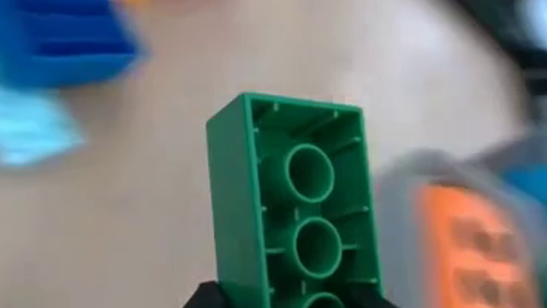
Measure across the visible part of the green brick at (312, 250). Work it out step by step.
Actual span ≈ 3.4 cm
Opposite edges: (217, 261), (375, 244)
Span in the image = sqrt((375 - 217)^2 + (261 - 244)^2) = 159 px
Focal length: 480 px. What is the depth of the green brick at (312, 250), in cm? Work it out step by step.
Depth = focal length * actual span / span in the image = 480 * 3.4 / 159 = 10.3 cm
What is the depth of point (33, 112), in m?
0.195
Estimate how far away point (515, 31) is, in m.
0.572
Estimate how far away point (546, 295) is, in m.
0.304
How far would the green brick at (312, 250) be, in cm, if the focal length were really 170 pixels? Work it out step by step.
Depth = focal length * actual span / span in the image = 170 * 3.4 / 159 = 3.6 cm
